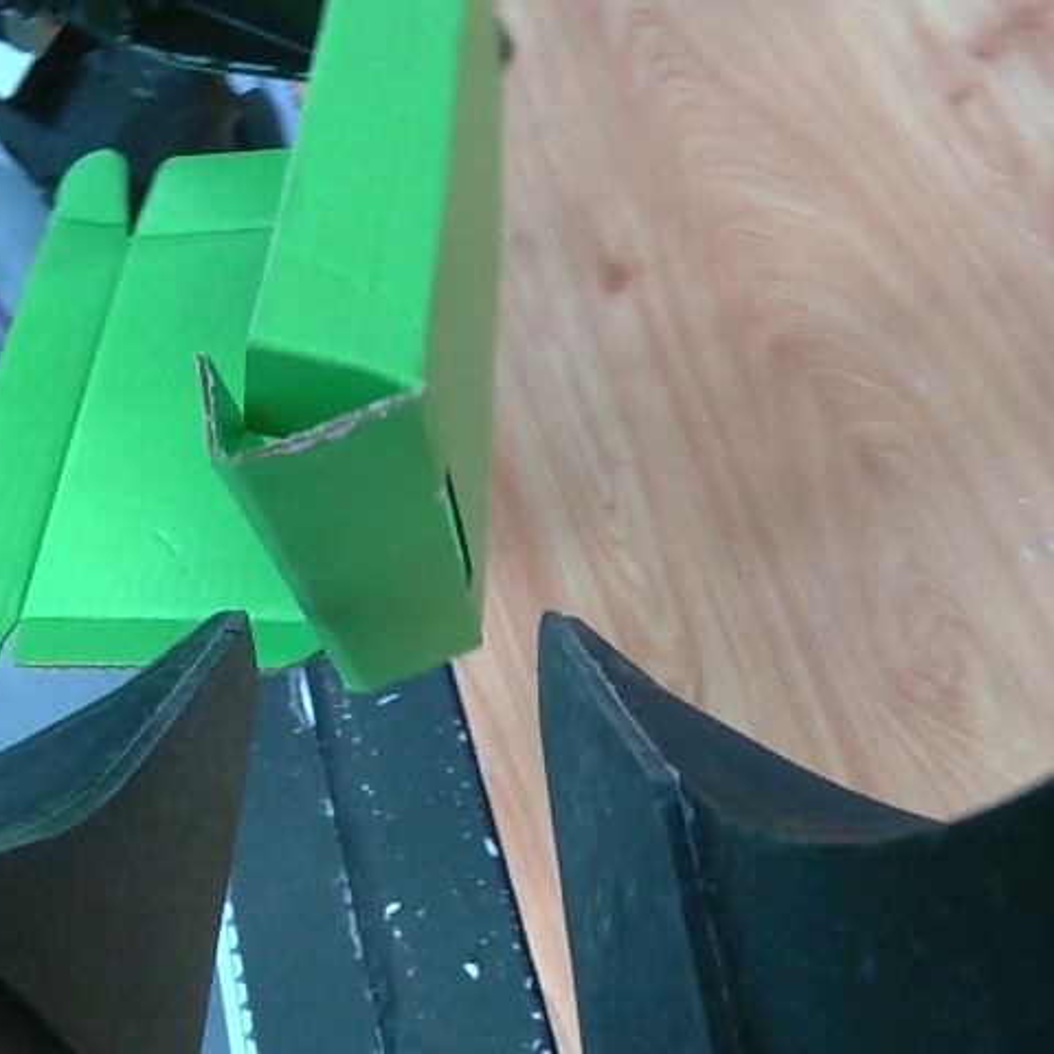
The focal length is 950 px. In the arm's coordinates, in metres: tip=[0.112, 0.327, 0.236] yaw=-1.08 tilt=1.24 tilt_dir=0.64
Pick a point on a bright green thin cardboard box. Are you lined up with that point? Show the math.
Bright green thin cardboard box: pixel (227, 462)
Spot straight below the gripper: (389, 649)
Gap right in the image ~ 0.003 m
Gap up in the image ~ 0.013 m
Image right, in the arm's axes = (cos(yaw), sin(yaw)) = (cos(-1.08), sin(-1.08)) = (0.471, -0.882)
Image up, in the arm's axes = (-sin(yaw), cos(yaw)) = (0.882, 0.471)
Move = gap right * image right + gap up * image up = 0.003 * (0.471, -0.882) + 0.013 * (0.882, 0.471) = (0.013, 0.003) m
Goal = tip + move = (0.112, 0.327) + (0.013, 0.003) = (0.125, 0.330) m
Length of the move = sqrt(0.013**2 + 0.003**2) = 0.013 m
Lined up (within 0.02 m)? 0.013 < 0.02, so yes
